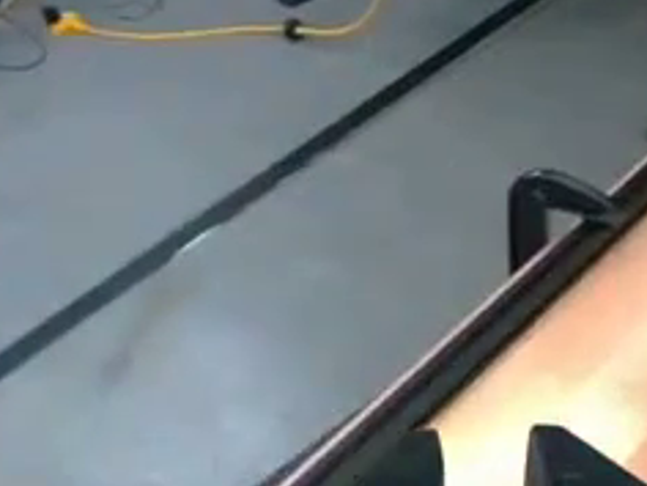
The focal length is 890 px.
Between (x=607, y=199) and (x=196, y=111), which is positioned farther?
(x=196, y=111)

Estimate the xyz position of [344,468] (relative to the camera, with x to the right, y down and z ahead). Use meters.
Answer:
(0.012, 0.120, 0.465)

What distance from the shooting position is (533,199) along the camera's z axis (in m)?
0.602

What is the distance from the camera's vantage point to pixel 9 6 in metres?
3.285

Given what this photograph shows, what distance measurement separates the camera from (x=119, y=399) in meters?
1.751

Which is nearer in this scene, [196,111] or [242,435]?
[242,435]

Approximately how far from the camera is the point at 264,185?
2235 mm

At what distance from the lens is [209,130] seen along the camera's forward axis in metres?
2.478

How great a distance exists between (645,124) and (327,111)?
33.12 inches

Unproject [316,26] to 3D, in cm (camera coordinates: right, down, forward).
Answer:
(-1.1, -67.2, 285.4)

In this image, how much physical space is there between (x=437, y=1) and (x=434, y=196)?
102.3cm

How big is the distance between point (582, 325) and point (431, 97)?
77.34 inches

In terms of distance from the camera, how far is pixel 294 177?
224.5cm

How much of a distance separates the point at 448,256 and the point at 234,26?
4.419 feet

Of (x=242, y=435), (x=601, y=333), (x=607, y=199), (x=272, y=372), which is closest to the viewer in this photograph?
(x=601, y=333)

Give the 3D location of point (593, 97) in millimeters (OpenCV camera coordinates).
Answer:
(717, -382, 2325)

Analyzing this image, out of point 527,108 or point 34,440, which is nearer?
point 34,440

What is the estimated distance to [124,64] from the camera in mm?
2836

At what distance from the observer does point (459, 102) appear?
2.396 metres

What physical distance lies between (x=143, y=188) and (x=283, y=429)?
3.002 feet

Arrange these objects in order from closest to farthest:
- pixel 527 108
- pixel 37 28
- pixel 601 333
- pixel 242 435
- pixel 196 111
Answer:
pixel 601 333, pixel 242 435, pixel 527 108, pixel 196 111, pixel 37 28

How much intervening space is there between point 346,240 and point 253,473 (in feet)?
2.110

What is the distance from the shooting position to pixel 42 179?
2.404 m
